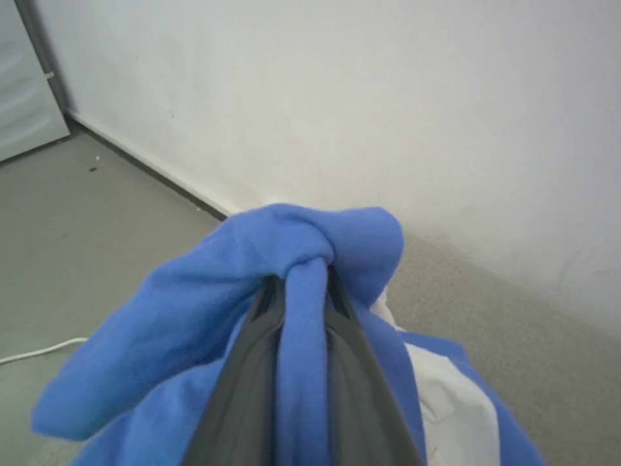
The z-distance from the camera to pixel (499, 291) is 34.7 cm.
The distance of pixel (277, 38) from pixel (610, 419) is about 61.4 cm.
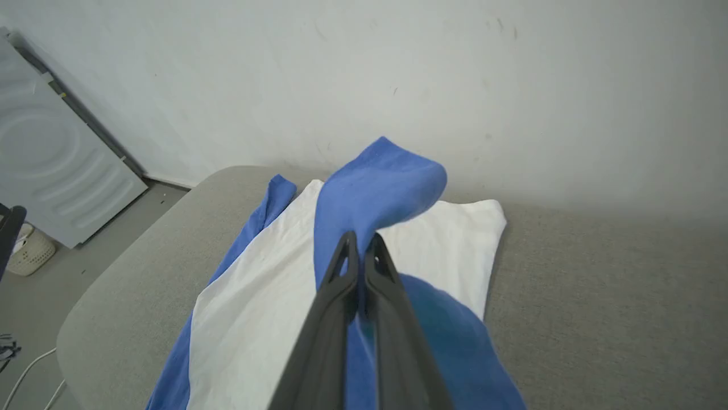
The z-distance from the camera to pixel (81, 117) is 128.5 cm.
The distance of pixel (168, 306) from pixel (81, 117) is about 148.4 cm.
